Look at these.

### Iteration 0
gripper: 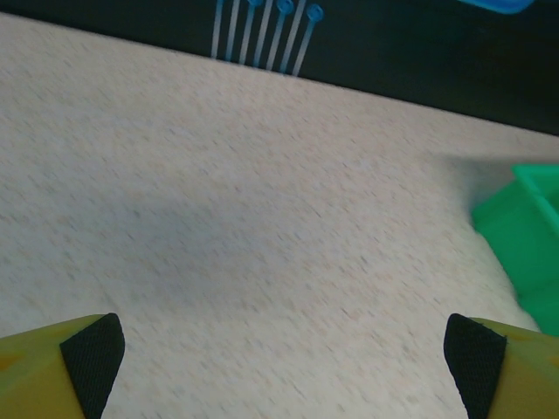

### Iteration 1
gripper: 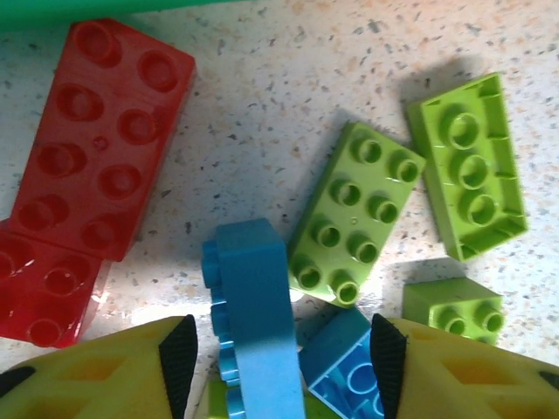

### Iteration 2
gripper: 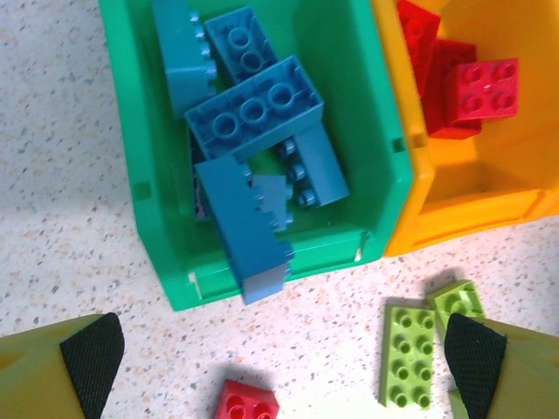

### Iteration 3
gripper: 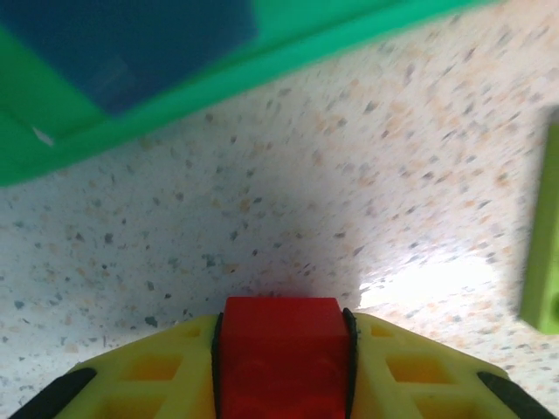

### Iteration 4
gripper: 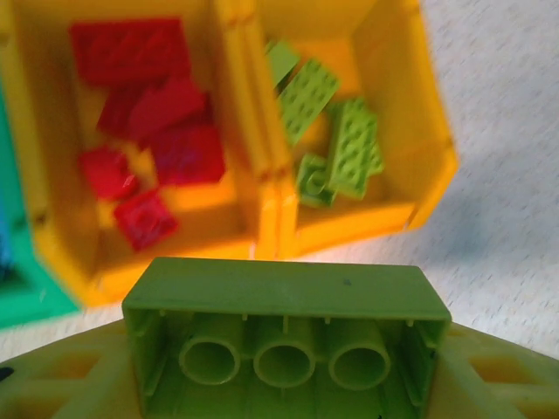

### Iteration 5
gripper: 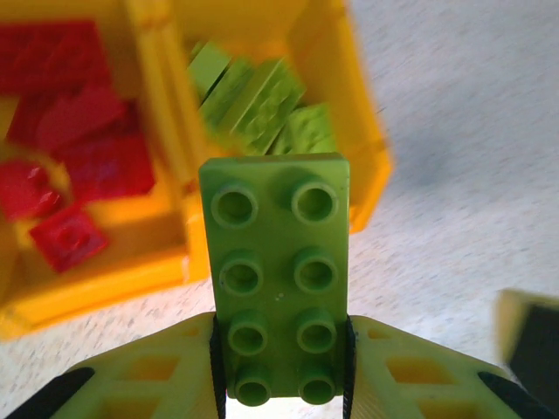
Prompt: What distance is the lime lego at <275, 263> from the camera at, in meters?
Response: 0.078m

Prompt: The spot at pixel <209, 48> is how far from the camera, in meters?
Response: 0.228m

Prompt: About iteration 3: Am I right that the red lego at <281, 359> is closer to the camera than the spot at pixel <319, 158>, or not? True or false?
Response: True

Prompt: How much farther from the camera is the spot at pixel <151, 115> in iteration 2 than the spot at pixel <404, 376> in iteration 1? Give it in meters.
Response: 0.073m

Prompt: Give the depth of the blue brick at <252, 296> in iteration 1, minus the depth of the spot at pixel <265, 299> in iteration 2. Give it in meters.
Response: -0.116m

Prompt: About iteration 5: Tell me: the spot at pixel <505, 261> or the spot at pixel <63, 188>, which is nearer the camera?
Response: The spot at pixel <63, 188>

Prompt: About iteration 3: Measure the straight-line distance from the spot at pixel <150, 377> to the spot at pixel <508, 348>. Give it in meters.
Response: 0.114m

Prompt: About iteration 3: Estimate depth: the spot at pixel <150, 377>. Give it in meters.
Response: 0.071m

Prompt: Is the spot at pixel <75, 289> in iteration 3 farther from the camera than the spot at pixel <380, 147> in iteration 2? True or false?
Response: False

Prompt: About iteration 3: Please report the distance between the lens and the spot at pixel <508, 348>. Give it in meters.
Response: 0.115m

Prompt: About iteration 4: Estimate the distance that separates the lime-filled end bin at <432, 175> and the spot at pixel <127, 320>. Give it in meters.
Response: 0.213m

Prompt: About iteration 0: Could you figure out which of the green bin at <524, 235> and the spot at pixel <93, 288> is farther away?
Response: The green bin at <524, 235>

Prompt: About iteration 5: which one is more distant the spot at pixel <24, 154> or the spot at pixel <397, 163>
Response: The spot at pixel <397, 163>

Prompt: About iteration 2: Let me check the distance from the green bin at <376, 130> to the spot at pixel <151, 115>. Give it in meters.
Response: 0.101m

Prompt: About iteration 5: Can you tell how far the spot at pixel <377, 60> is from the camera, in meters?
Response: 0.309m

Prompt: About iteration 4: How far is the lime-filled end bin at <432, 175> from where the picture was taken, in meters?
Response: 0.228m

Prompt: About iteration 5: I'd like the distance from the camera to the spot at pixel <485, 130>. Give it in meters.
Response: 0.344m

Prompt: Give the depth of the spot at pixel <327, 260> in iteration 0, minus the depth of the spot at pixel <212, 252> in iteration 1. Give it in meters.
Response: 0.211m

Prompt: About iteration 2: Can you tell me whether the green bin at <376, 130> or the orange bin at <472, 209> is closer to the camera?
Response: The green bin

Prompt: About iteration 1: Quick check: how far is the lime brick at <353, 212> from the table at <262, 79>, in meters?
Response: 0.056m

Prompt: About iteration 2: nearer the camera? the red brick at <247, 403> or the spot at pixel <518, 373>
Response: The spot at pixel <518, 373>

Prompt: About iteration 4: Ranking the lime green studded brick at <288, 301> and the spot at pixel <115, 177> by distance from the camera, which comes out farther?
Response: The spot at pixel <115, 177>

